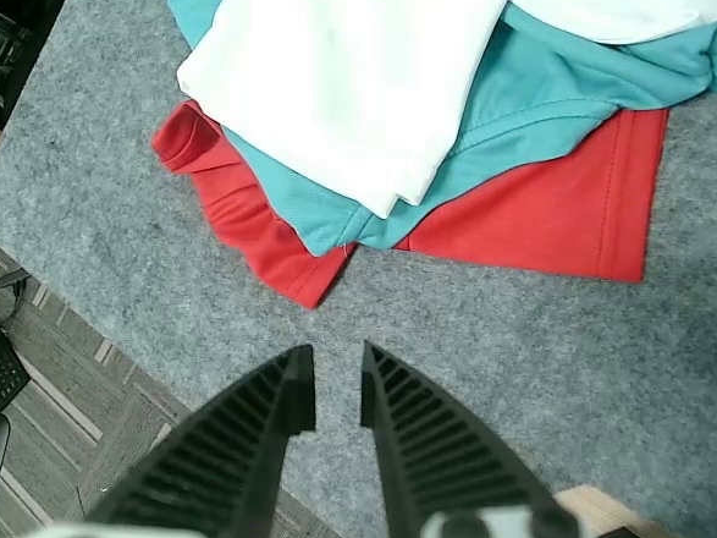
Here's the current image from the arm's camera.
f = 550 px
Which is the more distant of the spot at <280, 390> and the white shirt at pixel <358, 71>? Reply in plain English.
Between the spot at <280, 390> and the white shirt at pixel <358, 71>, the greater distance from the camera belongs to the white shirt at pixel <358, 71>.
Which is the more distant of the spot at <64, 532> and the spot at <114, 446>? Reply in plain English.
Between the spot at <64, 532> and the spot at <114, 446>, the greater distance from the camera belongs to the spot at <114, 446>.
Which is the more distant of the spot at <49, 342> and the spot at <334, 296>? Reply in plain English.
Between the spot at <49, 342> and the spot at <334, 296>, the greater distance from the camera belongs to the spot at <49, 342>.
